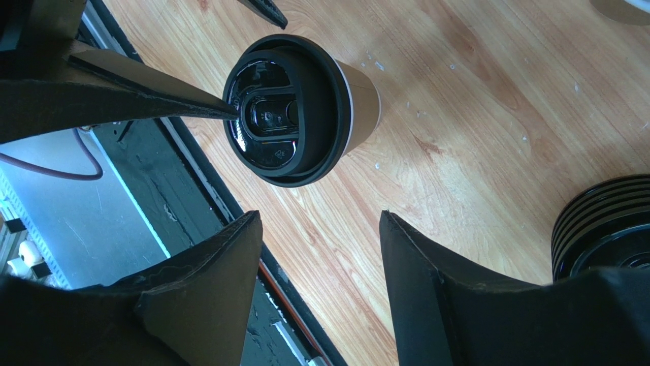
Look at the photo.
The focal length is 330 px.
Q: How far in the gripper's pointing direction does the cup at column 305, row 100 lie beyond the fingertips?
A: 2.2 inches
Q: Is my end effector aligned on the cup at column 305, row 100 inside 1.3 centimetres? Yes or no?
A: no
